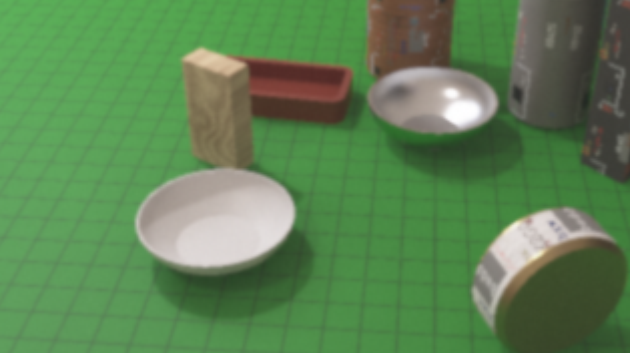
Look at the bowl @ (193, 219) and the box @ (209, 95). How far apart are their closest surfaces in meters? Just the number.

0.031

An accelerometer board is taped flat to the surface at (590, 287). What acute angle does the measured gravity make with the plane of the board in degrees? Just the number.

0

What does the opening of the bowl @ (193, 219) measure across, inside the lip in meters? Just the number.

0.099

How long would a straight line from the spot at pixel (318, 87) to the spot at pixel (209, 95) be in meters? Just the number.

0.142

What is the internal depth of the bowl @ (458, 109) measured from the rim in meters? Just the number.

0.029

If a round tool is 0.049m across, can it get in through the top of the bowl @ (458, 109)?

Yes.

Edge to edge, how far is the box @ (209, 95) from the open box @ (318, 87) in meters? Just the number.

0.045

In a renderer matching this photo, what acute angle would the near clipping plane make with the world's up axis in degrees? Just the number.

36

